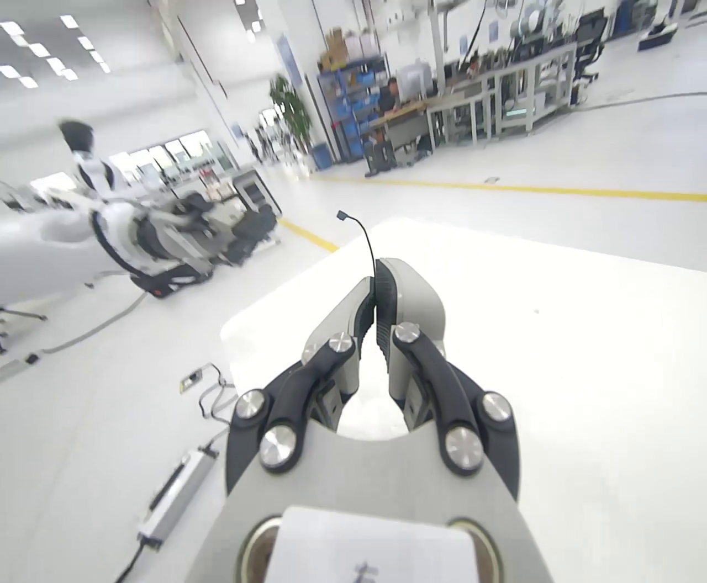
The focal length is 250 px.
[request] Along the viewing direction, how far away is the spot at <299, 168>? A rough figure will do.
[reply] 523 centimetres, roughly.
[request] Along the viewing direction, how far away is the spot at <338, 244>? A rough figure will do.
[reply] 236 centimetres, roughly.
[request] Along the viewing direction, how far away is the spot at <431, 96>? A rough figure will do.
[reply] 378 centimetres, roughly.
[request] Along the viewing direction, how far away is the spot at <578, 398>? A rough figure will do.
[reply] 27 centimetres, roughly.
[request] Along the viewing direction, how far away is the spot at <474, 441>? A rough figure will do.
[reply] 6 centimetres, roughly.
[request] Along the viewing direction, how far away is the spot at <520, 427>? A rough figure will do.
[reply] 26 centimetres, roughly.
